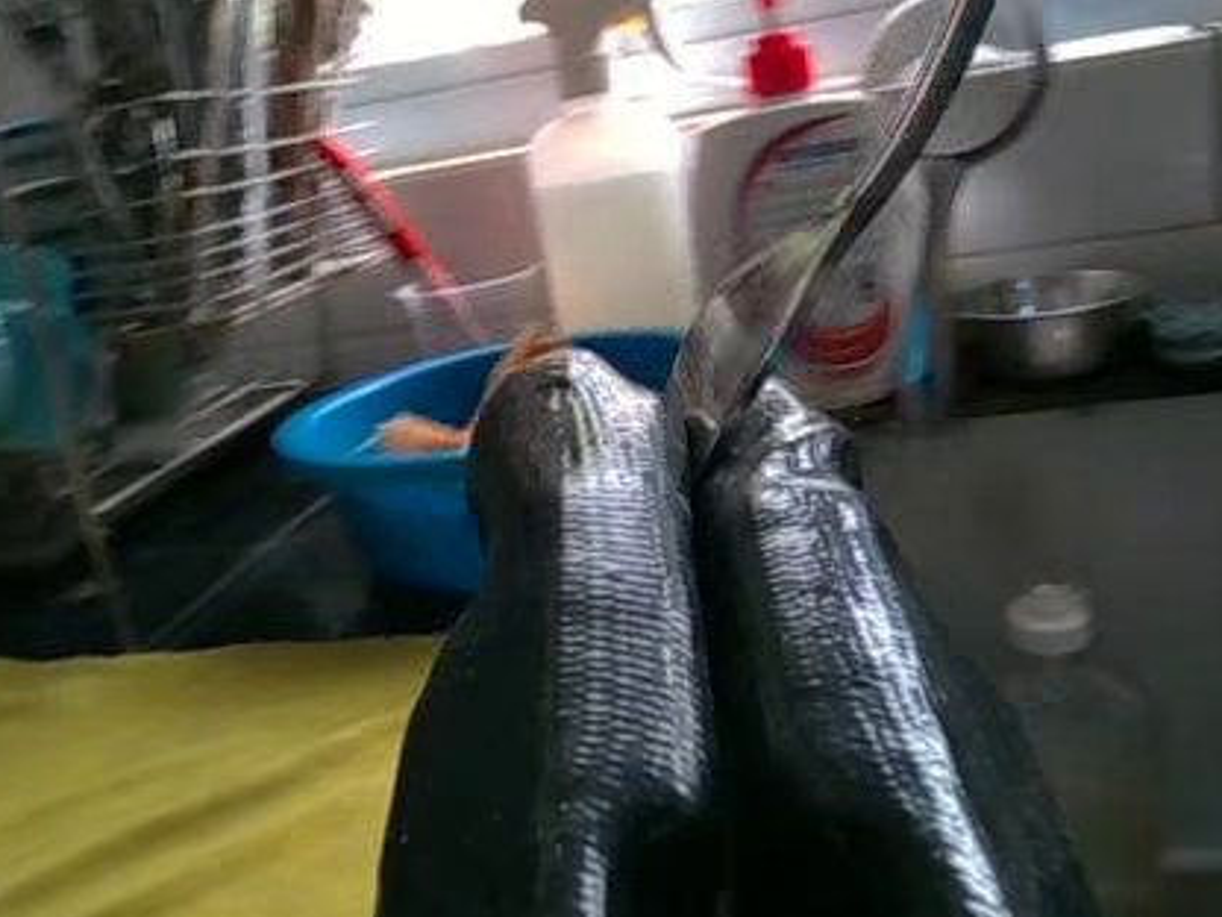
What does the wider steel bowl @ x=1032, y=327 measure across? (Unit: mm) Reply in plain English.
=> Around 67 mm, I'd say.
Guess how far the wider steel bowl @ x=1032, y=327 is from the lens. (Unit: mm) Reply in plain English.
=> That's 476 mm.
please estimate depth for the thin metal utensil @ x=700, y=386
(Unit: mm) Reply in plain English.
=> Roughly 96 mm from the viewpoint.
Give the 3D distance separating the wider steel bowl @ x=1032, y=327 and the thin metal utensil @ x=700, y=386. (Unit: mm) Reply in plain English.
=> approx 418 mm
